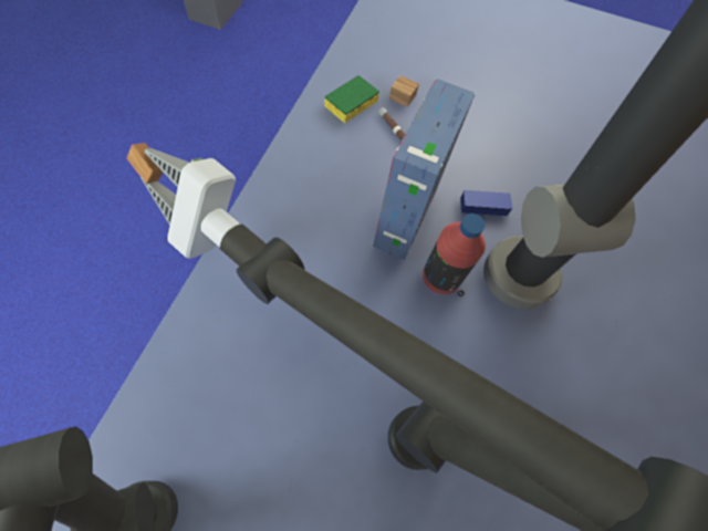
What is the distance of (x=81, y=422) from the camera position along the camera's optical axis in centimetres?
115.3

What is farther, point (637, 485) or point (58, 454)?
point (58, 454)

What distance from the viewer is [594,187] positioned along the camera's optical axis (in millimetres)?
471

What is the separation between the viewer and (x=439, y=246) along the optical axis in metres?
0.603

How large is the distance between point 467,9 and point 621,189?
2.521ft

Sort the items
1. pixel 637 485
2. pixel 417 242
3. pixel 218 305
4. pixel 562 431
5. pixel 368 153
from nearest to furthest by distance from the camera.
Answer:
pixel 637 485 → pixel 562 431 → pixel 218 305 → pixel 417 242 → pixel 368 153

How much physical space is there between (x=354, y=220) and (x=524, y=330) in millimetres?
326

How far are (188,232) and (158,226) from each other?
3.152 feet

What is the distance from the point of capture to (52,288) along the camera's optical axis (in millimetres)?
1309

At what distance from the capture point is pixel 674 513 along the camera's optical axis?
248 millimetres

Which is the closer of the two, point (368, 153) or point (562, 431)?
point (562, 431)

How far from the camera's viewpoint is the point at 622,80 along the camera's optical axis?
947mm

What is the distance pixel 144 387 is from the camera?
59.7 cm

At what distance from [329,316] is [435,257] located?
0.787 feet

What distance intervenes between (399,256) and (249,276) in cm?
27.6

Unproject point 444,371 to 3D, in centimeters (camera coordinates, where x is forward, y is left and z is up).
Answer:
(36.0, -7.5, -8.8)

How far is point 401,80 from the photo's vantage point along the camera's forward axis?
85.6cm

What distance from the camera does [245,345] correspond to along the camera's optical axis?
2.076ft

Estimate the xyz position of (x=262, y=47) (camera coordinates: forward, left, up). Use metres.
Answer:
(1.839, 0.388, 0.929)

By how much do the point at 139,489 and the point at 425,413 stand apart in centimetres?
31.3

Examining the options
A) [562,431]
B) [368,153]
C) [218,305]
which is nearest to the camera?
[562,431]

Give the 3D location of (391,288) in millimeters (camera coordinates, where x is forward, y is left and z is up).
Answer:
(689, -59, -36)
